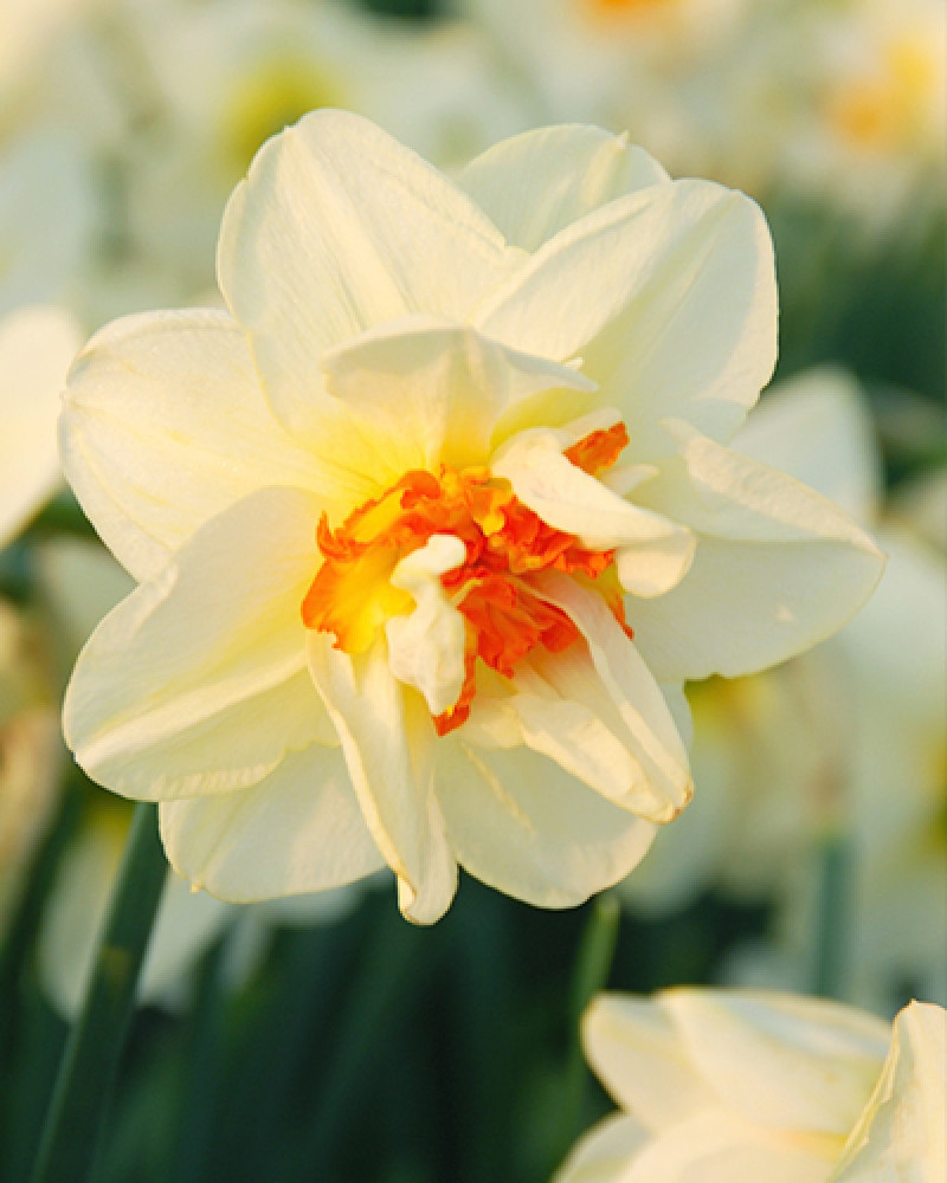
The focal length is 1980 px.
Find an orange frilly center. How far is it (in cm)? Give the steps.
Pixel: (480, 573)
Edges: (307, 594), (612, 551)
Size in pixels = sqrt((612 - 307)^2 + (594 - 551)^2) = 308 px
Real size ≈ 3.5 cm
Depth = focal length * real size / size in pixels = 1980 * 3.5 / 308 = 22.5 cm
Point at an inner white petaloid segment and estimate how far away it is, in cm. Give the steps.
Pixel: (596, 505)
Edges: (513, 437), (681, 579)
Size in pixels = sqrt((681 - 513)^2 + (579 - 437)^2) = 220 px
Real size ≈ 2.4 cm
Depth = focal length * real size / size in pixels = 1980 * 2.4 / 220 = 21.6 cm
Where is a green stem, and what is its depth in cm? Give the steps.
Pixel: (580, 1000)
Edges: (556, 1161), (604, 896)
Size in pixels = sqrt((604 - 556)^2 + (1161 - 896)^2) = 269 px
Real size ≈ 4.0 cm
Depth = focal length * real size / size in pixels = 1980 * 4.0 / 269 = 29.4 cm
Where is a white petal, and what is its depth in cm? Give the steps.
Pixel: (343, 247)
Edges: (237, 318), (448, 181)
Size in pixels = sqrt((448 - 237)^2 + (318 - 181)^2) = 252 px
Real size ≈ 2.9 cm
Depth = focal length * real size / size in pixels = 1980 * 2.9 / 252 = 22.8 cm
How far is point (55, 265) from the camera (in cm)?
37.7
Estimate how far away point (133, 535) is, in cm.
22.2
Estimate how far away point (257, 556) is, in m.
0.22
